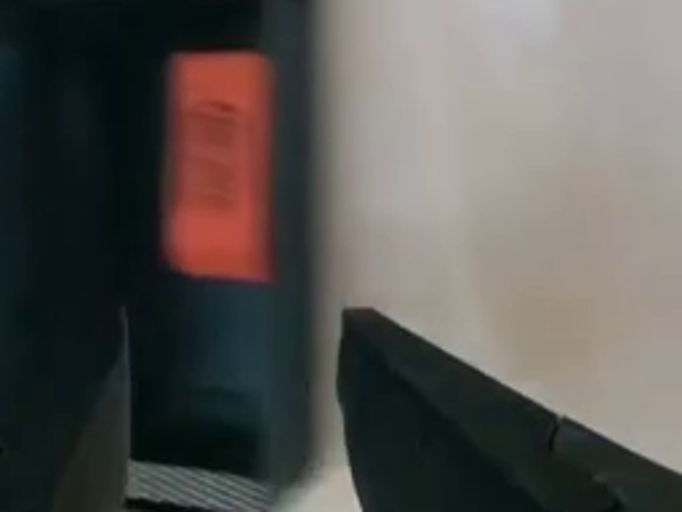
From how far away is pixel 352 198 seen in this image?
0.629 feet

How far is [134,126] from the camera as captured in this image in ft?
0.646

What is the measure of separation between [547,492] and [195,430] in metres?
0.145

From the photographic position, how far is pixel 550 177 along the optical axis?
0.602ft

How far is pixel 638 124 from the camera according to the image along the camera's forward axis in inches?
7.06

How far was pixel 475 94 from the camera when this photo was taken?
18.5 centimetres

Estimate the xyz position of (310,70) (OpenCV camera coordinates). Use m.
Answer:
(-0.007, -0.041, 0.190)

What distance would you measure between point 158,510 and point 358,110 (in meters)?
0.093

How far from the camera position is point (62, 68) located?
17.9 centimetres

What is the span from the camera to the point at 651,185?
0.180 m

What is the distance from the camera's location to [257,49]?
0.185 meters

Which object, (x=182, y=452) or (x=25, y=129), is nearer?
(x=25, y=129)

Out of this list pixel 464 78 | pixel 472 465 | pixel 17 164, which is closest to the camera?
pixel 472 465

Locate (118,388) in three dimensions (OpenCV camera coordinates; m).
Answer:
(-0.023, 0.014, 0.087)

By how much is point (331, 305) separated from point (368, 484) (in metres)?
0.096

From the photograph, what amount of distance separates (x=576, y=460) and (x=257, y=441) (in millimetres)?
133

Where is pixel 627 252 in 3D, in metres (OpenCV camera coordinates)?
(0.053, -0.001, 0.182)

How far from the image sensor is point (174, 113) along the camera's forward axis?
191mm

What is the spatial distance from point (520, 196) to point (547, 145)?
0.011 m

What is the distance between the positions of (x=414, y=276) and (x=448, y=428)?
0.367 ft

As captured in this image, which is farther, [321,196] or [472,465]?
[321,196]

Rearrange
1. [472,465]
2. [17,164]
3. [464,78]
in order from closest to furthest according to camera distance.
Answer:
[472,465], [17,164], [464,78]
